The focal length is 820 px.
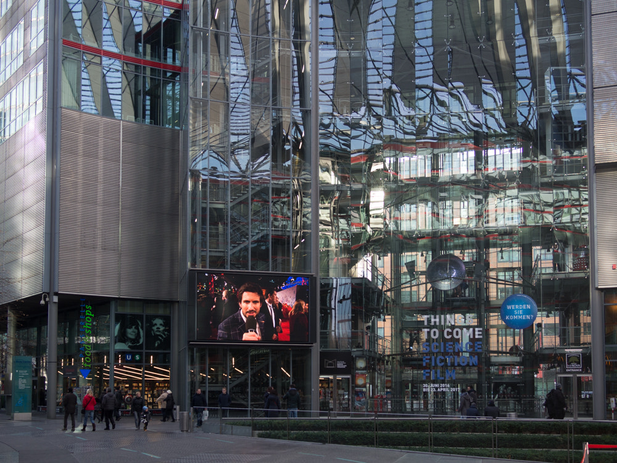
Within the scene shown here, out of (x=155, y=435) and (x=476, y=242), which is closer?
(x=155, y=435)

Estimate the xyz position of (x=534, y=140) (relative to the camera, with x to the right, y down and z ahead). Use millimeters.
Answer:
(10745, -4336, 38875)

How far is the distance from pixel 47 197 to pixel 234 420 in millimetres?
17219

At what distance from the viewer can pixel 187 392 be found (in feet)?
112

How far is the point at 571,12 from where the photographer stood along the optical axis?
128 ft

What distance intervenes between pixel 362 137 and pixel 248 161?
6975mm

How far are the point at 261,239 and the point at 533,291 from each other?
12806 mm

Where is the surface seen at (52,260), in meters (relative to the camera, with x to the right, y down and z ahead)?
(-11.78, 1.32, 37.59)

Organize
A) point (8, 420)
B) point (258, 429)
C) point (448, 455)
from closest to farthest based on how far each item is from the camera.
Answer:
point (448, 455) < point (258, 429) < point (8, 420)

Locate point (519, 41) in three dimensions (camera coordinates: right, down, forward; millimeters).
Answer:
(10273, -9281, 39781)

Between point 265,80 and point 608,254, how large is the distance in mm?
16804

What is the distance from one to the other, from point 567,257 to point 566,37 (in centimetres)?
1058

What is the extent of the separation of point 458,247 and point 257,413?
57.7ft

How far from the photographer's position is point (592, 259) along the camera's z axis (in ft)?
117

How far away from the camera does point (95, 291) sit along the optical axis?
3847 centimetres

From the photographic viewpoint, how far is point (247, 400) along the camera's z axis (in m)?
34.5

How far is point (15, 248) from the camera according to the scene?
40.9 m

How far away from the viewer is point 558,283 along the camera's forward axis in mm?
37250

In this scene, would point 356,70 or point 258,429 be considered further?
point 356,70

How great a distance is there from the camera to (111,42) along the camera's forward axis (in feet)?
132

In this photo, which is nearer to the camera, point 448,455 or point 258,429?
point 448,455

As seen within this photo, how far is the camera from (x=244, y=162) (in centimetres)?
3597

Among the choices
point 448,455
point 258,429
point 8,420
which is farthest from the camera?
point 8,420
